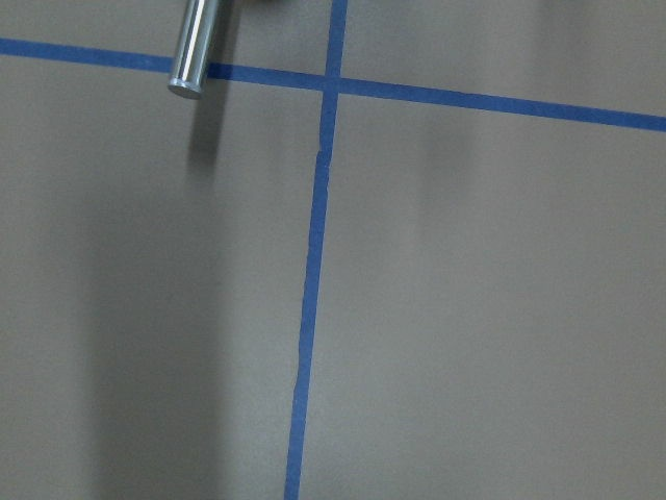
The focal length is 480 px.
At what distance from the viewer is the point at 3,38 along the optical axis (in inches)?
11.76

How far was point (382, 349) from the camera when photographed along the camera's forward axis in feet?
1.084

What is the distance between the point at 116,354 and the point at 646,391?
1.222ft

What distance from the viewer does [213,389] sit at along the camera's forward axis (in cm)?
32.5

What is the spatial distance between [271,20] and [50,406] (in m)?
0.292

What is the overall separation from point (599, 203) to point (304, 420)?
0.253m

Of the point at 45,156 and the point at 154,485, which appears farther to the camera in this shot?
the point at 154,485

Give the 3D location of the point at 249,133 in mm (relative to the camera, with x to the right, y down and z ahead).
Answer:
(-55, -75, 314)

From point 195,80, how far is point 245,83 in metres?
0.062

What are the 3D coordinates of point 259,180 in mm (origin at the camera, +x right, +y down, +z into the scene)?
(-49, -45, 316)

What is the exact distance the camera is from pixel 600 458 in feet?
1.140

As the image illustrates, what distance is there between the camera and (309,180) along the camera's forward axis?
1.045 feet

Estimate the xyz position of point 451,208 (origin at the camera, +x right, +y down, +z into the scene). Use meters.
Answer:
(0.079, -0.027, 0.326)

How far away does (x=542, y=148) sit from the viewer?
1.074 feet

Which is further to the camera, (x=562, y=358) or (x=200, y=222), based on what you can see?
(x=562, y=358)

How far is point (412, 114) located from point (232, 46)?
0.125m

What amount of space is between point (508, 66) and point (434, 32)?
0.055 m

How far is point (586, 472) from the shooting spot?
1.140 feet

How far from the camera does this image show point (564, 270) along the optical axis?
13.18 inches

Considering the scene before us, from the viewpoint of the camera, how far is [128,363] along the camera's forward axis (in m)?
0.319
